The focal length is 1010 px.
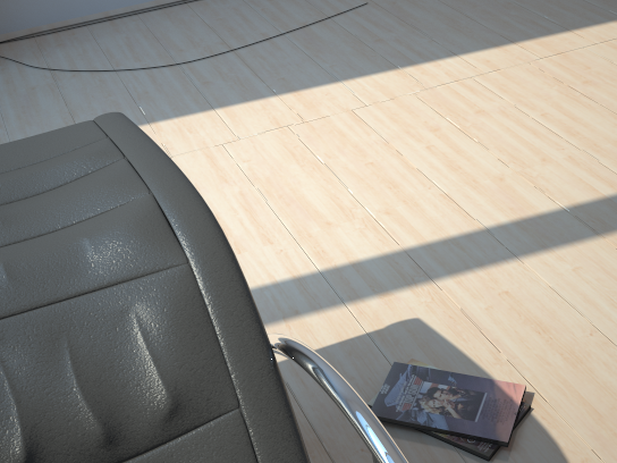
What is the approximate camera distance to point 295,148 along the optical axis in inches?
136

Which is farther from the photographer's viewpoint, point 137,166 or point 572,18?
point 572,18

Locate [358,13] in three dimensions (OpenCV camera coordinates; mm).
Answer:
(229, -991, 4532)

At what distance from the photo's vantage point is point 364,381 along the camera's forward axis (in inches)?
94.1

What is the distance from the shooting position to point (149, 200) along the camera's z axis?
1779mm

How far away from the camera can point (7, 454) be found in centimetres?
150

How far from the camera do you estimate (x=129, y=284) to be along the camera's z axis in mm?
1651

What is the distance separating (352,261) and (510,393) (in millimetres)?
705

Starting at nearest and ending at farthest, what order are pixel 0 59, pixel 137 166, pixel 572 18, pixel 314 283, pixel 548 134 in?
pixel 137 166
pixel 314 283
pixel 548 134
pixel 572 18
pixel 0 59

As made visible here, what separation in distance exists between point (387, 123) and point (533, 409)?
4.99 feet

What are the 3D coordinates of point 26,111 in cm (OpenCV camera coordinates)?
(-112, -47, 395)

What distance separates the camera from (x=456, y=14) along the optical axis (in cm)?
439

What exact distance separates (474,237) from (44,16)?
8.88ft

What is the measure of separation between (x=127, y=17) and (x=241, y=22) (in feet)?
1.99

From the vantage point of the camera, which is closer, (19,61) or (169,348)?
(169,348)

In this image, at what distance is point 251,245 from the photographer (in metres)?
2.95

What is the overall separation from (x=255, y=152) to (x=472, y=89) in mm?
870

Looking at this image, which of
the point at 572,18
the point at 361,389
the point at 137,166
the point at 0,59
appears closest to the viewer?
the point at 137,166

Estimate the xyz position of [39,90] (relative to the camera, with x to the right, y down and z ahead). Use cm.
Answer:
(-112, -58, 413)

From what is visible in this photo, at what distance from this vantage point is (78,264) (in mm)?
1685

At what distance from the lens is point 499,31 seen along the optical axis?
13.7ft

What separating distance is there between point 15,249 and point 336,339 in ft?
3.33
